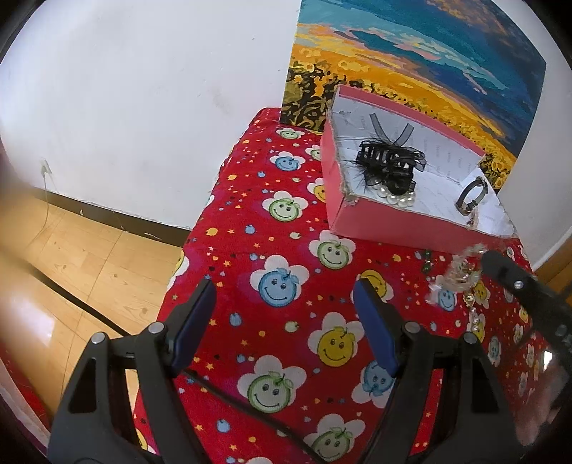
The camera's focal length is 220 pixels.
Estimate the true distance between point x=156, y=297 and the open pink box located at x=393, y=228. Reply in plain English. As the crow flies, point x=156, y=297 to the open pink box located at x=393, y=228 is 756 mm.
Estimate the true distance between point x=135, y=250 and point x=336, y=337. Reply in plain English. As the crow flies, point x=135, y=250 to point x=336, y=337 is 870 mm.
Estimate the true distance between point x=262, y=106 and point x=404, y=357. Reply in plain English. As the crow flies, point x=262, y=106 to point x=404, y=357 is 394 mm.
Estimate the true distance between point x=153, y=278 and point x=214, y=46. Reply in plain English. As the crow flies, point x=153, y=278 to point x=214, y=46 is 740 mm.
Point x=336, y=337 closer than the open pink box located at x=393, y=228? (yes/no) Yes
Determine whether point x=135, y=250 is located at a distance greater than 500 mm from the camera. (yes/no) Yes
